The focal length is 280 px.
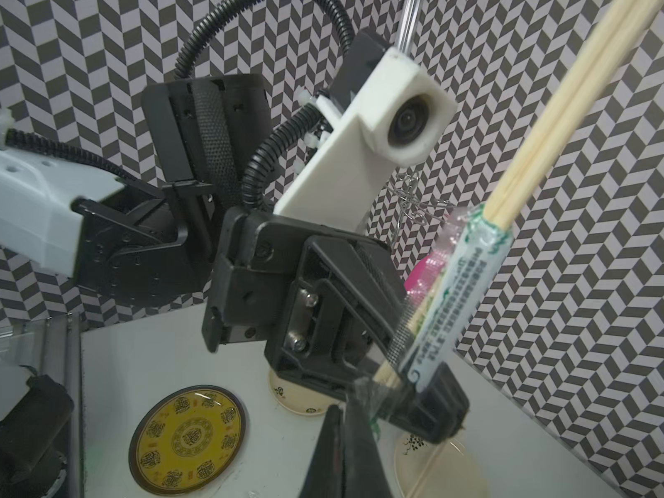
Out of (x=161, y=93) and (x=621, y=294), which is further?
(x=621, y=294)

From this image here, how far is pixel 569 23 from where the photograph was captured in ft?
1.557

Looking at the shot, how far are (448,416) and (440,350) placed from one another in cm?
2.0

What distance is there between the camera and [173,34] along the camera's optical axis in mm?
471

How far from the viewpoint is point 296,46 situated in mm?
599

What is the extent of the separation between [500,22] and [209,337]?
715 millimetres

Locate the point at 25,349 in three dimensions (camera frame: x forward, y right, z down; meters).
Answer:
(0.474, -0.541, 0.166)

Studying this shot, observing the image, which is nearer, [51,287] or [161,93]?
[161,93]

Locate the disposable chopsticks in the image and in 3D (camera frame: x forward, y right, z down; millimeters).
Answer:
(555,116), at (75, 58, -32)

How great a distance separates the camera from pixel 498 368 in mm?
625

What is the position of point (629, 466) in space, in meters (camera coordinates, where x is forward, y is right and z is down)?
(0.465, 0.503, 0.344)

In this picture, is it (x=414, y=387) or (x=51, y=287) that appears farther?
(x=51, y=287)

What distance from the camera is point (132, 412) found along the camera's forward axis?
430 mm

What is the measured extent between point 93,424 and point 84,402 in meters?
0.048

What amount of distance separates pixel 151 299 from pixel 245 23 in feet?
1.766

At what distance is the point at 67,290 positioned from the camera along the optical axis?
0.520m

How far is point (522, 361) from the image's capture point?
1.920 feet

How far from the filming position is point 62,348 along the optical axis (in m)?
0.488
